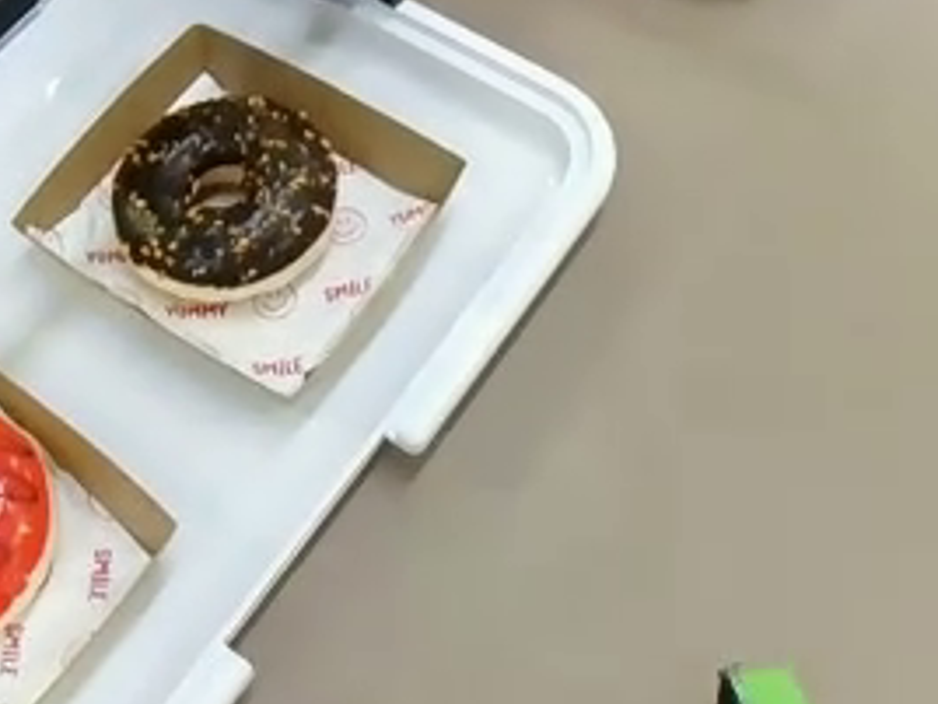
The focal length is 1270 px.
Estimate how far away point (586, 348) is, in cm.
51.3
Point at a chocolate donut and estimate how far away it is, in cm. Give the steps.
Location: (225, 194)
Endpoints: (113, 196), (334, 196)
Size in the image = 334 − 113 = 221 px
Physical size ≈ 9.1 cm
Depth = focal length × physical size ÷ size in the image = 1270 × 9.1 ÷ 221 = 52.3 cm
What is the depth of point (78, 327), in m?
0.52
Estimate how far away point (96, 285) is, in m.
0.52
